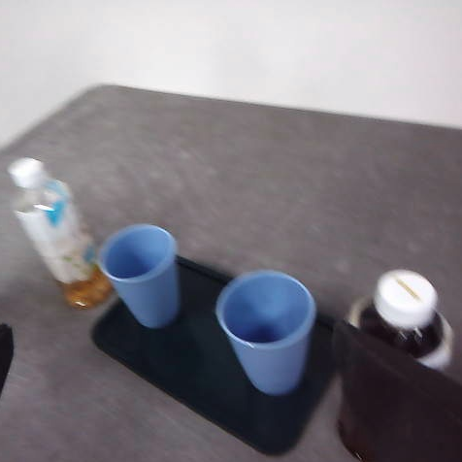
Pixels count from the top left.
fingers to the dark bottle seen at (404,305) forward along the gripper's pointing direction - 0.128 m.
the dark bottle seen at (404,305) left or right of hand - Right.
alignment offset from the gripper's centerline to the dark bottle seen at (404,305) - Right by 0.139 m / down by 0.066 m.
